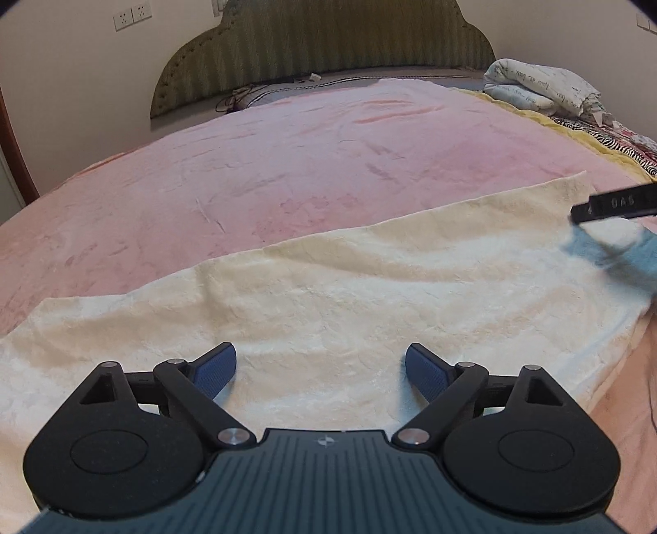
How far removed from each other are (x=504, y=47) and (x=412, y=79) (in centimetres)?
147.9

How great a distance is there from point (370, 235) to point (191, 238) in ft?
0.526

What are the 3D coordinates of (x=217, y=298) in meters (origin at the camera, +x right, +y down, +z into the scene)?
(-0.070, 0.016, 0.192)

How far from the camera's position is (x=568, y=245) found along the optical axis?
7.57 inches

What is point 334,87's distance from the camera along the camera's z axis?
3.138 ft

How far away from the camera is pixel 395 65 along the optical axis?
4.280 feet

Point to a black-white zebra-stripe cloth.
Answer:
[595,131]

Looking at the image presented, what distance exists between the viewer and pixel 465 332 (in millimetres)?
155

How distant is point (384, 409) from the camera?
0.435 feet

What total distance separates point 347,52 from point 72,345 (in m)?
1.539

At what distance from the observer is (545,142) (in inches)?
14.58

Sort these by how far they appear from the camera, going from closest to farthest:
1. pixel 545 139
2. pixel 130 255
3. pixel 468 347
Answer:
pixel 468 347 → pixel 130 255 → pixel 545 139

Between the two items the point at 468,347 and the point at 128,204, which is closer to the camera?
the point at 468,347

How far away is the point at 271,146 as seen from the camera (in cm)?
40.5

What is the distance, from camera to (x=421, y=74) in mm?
1297

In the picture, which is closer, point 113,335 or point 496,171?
point 113,335

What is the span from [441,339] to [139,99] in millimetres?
1442

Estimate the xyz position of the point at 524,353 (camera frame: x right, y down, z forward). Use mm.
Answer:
(111, 44, 141)
